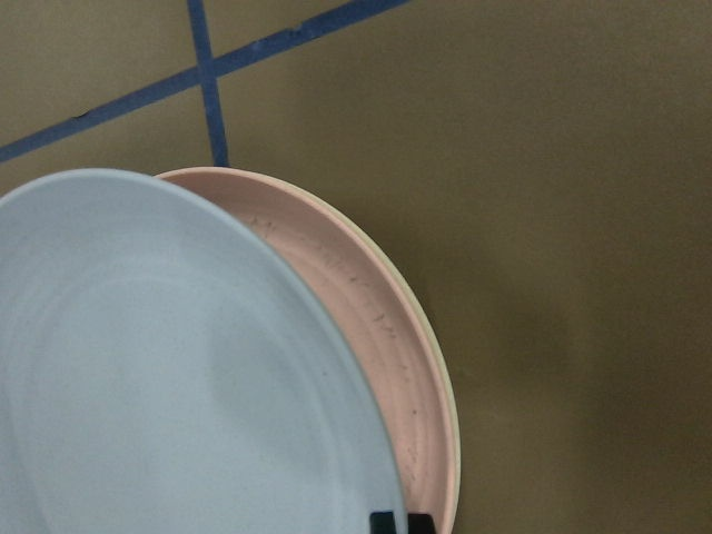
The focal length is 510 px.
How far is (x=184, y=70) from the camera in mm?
269

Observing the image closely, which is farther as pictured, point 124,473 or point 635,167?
point 124,473

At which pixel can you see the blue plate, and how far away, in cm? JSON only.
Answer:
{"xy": [145, 378], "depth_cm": 20.6}

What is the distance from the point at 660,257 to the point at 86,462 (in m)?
0.244

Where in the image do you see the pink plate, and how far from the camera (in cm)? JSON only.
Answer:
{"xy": [377, 323], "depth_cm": 21.0}

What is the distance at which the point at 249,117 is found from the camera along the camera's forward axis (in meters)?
0.254

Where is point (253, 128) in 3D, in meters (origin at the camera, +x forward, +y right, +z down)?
(0.253, -0.051, -0.067)

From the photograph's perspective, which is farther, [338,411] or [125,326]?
[125,326]

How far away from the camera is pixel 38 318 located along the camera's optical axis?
0.214 m

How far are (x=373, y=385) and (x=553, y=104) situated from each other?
0.133 m

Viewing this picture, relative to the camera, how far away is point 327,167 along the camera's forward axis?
0.237 m

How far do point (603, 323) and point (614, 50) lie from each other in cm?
10.1

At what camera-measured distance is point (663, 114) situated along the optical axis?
0.600 ft

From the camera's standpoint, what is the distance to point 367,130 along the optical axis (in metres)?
0.228

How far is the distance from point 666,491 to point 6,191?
1.293 ft

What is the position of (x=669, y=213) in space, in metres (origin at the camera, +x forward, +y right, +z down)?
(0.184, 0.112, -0.019)

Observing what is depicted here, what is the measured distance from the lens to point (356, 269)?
20.6 centimetres

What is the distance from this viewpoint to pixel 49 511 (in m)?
0.224

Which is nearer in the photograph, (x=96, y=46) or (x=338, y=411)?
(x=338, y=411)
